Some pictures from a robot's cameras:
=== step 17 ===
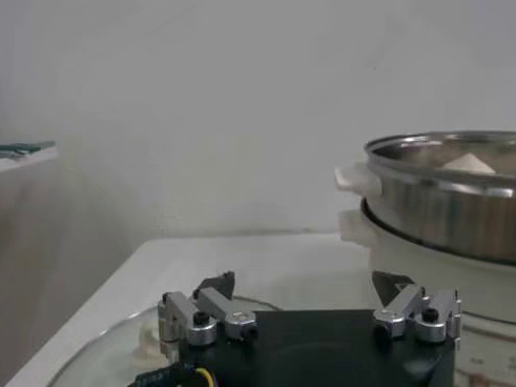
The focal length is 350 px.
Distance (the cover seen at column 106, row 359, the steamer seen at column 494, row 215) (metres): 0.429
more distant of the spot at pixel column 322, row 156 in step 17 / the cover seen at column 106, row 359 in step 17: spot at pixel column 322, row 156 in step 17
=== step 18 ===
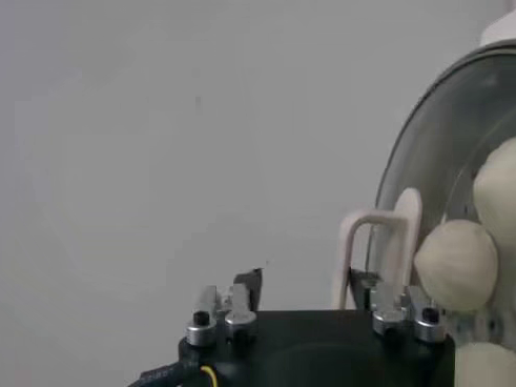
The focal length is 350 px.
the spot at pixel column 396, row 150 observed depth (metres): 0.317
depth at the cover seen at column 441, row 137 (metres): 0.278
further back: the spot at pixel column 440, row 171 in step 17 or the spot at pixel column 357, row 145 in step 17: spot at pixel column 357, row 145 in step 17
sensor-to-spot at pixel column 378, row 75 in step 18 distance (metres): 0.502
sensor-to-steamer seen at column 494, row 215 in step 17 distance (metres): 0.255
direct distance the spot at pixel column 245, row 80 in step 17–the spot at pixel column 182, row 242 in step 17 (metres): 0.341
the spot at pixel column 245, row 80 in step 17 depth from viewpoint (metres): 0.651
